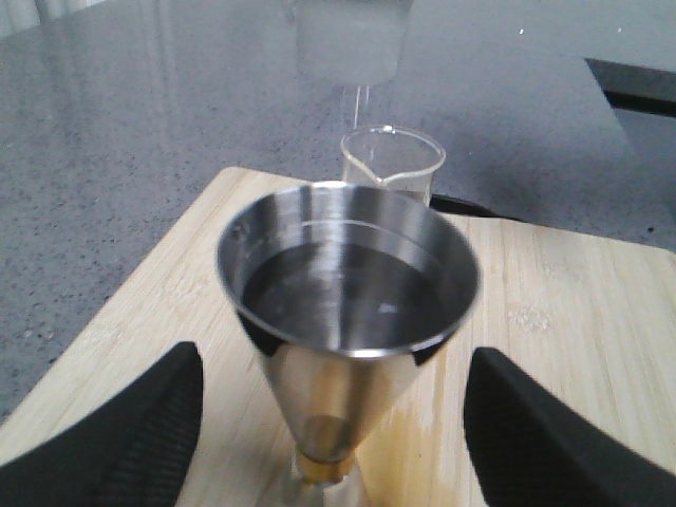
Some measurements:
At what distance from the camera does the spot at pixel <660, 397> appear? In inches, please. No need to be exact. 9 in.
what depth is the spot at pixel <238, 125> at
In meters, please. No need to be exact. 0.43 m.
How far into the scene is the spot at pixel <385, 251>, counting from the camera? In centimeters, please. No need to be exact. 11 cm.
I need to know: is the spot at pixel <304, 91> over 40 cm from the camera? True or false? True.
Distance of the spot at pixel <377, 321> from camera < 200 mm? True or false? True.
